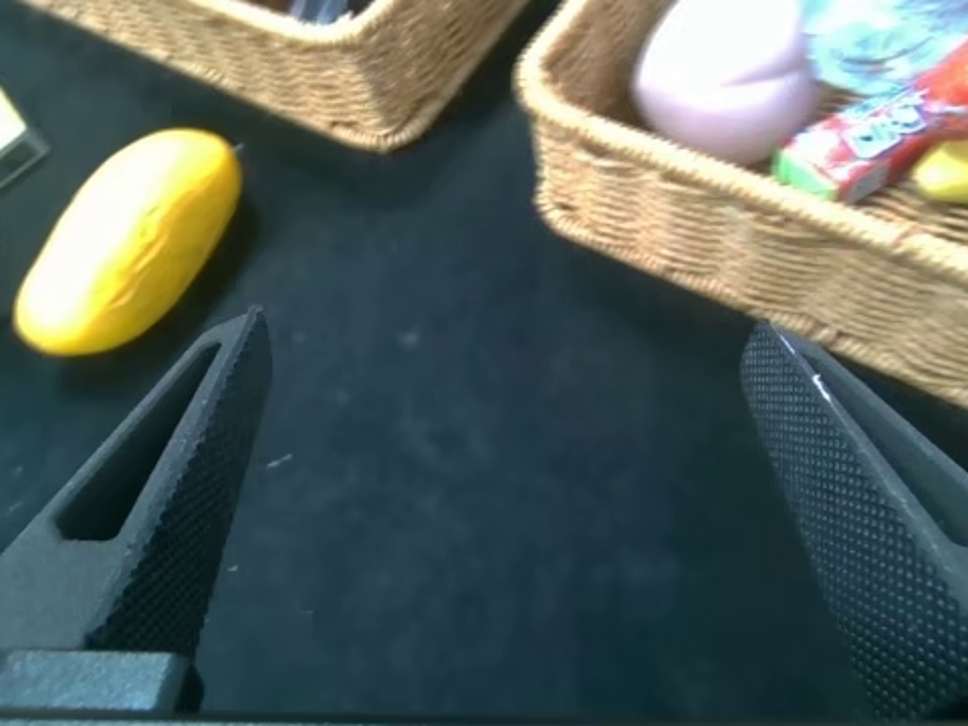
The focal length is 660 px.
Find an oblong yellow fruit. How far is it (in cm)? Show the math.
Location: (146, 218)
Opposite edges: (53, 353), (205, 134)
Size in pixels = √((205 − 53)² + (353 − 134)²) = 267 px
Actual size ≈ 11.6 cm
Distance = focal length × actual size / size in pixels = 660 × 11.6 / 267 = 28.7 cm
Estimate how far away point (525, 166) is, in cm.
29.1
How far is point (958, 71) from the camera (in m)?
0.19
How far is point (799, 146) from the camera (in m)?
0.24
